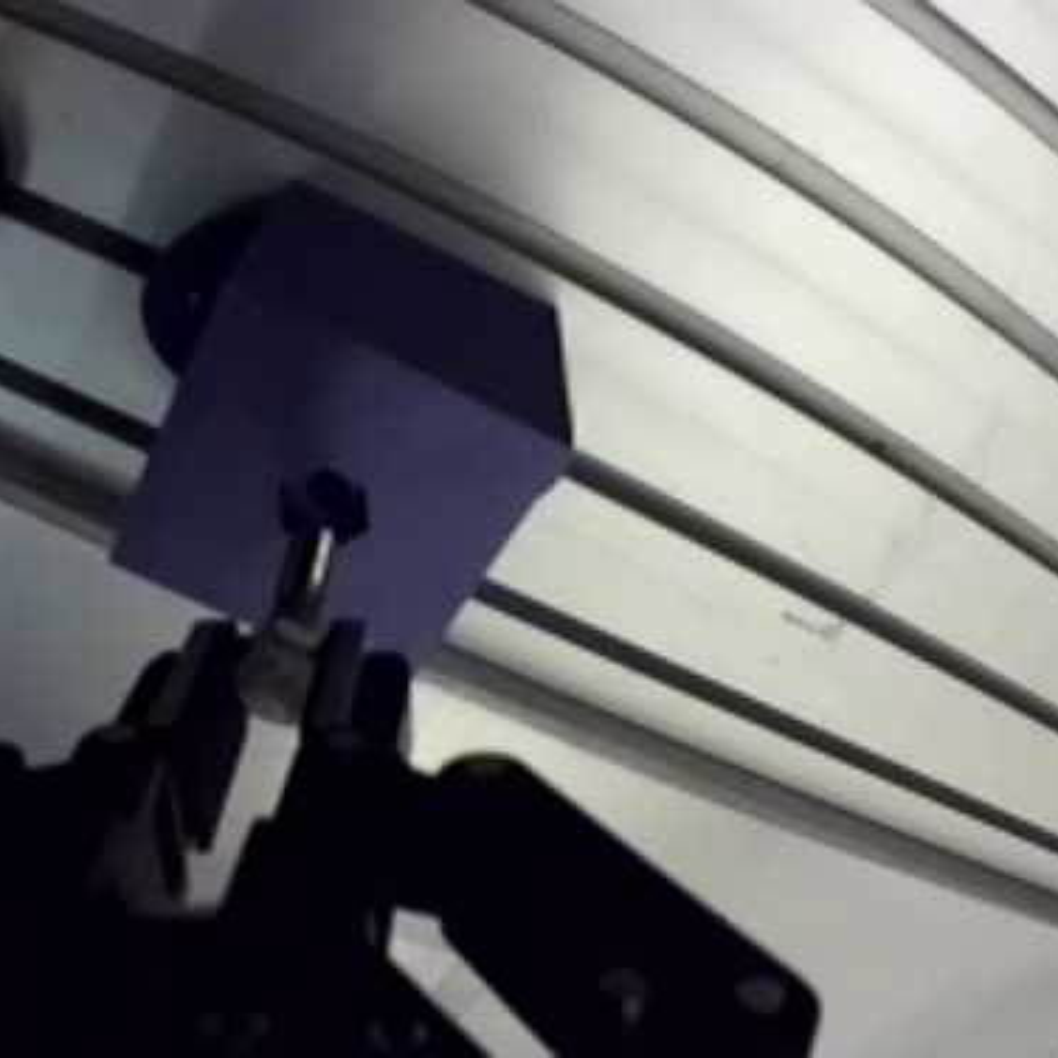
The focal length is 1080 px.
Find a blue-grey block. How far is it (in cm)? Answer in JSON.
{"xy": [372, 372], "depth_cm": 20.2}
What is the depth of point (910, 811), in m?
0.374
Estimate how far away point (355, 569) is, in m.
0.229
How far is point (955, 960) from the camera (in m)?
0.414
